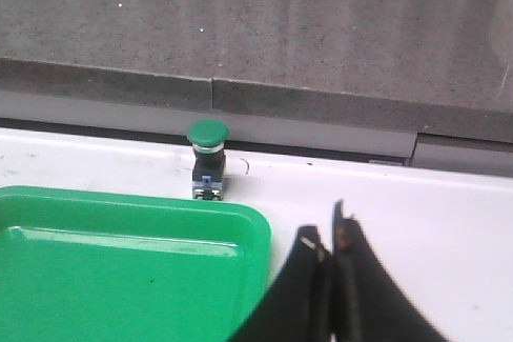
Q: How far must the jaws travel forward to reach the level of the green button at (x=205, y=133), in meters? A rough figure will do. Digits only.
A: 0.35
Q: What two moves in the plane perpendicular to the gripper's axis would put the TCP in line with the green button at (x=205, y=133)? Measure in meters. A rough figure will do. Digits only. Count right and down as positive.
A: (-0.11, 0.11)
